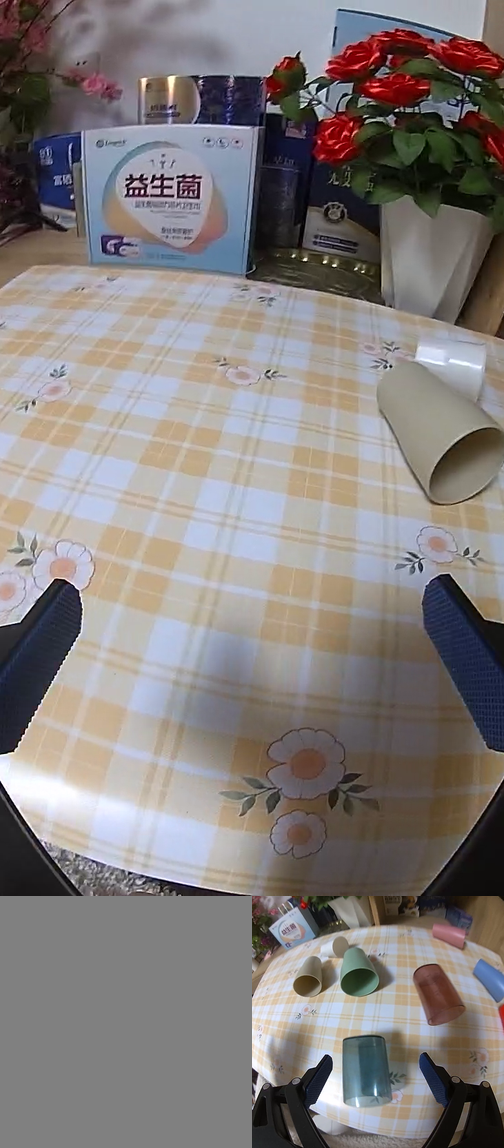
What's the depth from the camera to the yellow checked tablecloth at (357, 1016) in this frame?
23.1 cm.

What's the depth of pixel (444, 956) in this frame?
26.2 cm.

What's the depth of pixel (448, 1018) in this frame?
19.3 cm.

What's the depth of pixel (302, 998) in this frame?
27.4 cm.

